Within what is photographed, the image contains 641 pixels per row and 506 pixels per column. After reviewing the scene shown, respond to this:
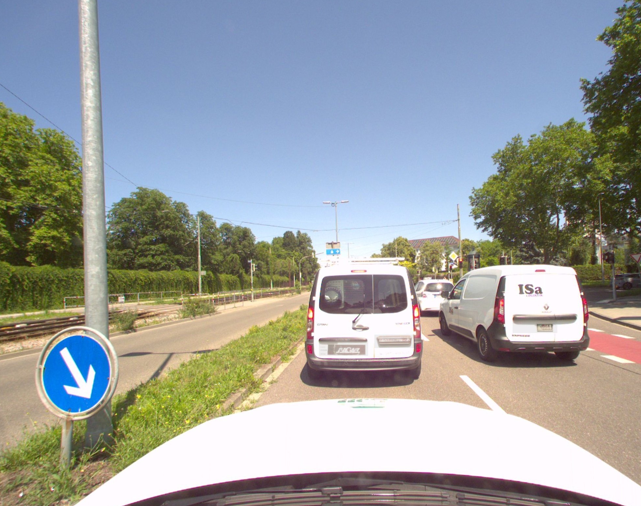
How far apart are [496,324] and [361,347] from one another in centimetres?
257

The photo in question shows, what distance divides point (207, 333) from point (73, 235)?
75.4ft

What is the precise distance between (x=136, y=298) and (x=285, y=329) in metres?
29.1

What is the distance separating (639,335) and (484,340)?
5456 millimetres

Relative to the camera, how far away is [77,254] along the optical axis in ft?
90.7

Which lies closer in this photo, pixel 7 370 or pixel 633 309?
pixel 7 370

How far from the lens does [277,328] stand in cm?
916

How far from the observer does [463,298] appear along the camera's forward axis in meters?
6.63

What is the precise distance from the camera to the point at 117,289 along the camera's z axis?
100ft

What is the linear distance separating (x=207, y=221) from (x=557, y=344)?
4615 cm

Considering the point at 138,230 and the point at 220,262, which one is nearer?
the point at 138,230

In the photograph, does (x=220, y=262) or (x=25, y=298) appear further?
(x=220, y=262)

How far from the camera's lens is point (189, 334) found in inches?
410

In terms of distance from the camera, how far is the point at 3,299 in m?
21.4

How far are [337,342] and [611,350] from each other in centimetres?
593

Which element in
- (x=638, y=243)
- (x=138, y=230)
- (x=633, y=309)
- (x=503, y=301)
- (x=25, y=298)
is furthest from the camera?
(x=138, y=230)

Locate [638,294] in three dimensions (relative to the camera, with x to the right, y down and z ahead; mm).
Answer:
(21617, 2707, 18899)

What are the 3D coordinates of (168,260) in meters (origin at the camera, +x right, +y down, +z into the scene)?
(-19.29, 1.14, 43.82)

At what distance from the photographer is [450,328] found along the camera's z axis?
772 centimetres

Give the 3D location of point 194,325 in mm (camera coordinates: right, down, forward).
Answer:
(-4808, 2839, 12821)

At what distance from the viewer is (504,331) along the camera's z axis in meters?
4.98

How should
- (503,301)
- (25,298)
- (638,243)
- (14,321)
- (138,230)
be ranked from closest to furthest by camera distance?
(503,301)
(14,321)
(638,243)
(25,298)
(138,230)

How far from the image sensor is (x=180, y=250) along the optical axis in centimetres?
4744
